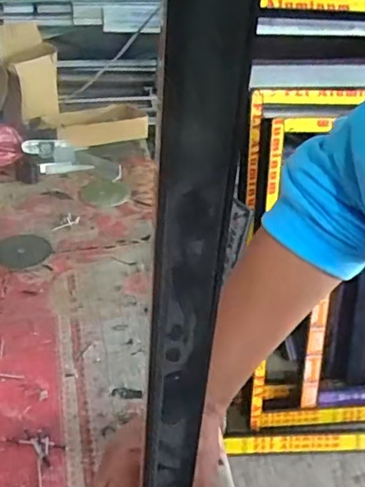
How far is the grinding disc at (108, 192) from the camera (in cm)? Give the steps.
Endpoints: (80, 191), (130, 196)
True span ≈ 8.9 cm
Span in the image = √((130 - 80)² + (196 - 191)²) = 50 px
Focal length ≈ 540 px
Distance from the camera = focal length × true span / span in the image = 540 × 8.9 / 50 = 96.1 cm
